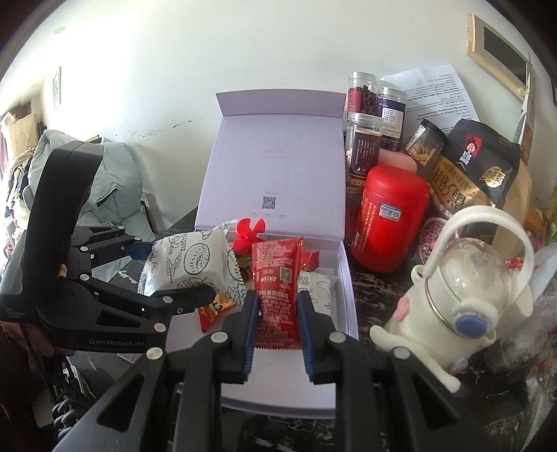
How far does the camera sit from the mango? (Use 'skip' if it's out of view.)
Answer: skip
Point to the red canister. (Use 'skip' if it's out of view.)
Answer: column 390, row 223
